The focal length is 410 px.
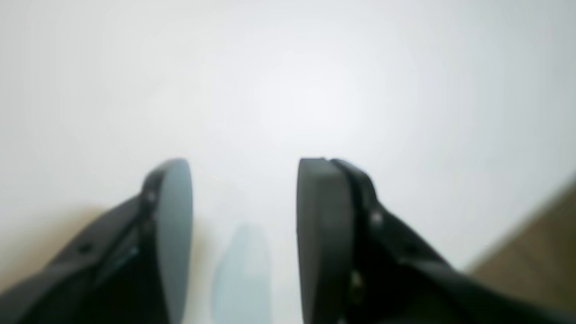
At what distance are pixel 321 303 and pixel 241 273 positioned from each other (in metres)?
0.076

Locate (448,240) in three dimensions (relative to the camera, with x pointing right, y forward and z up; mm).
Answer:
(76, 200, -38)

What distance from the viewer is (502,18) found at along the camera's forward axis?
0.734ft

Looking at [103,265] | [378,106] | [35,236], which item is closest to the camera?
[103,265]

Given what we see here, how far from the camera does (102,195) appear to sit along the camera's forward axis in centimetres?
14.5

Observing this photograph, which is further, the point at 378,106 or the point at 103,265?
the point at 378,106

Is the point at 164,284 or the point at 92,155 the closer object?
the point at 164,284

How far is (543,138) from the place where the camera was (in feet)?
0.745

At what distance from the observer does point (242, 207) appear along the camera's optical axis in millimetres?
164

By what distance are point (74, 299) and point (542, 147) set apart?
0.766 ft

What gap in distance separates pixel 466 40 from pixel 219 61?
0.124m

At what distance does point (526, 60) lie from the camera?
0.228 metres

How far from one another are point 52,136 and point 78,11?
0.047 meters

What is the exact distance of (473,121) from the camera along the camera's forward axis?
0.211 meters

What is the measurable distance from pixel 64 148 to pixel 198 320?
81mm

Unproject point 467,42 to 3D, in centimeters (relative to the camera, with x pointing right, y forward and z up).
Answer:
(8.6, 21.4, 5.7)

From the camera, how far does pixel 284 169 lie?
0.173 m

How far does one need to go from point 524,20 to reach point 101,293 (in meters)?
0.240

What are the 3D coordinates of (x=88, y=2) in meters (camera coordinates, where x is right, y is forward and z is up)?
(-0.073, 0.152, 0.058)

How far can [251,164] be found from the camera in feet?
0.550

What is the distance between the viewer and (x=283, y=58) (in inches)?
7.04

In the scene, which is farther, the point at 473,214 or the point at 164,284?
the point at 473,214

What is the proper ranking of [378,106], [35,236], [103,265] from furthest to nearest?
[378,106]
[35,236]
[103,265]
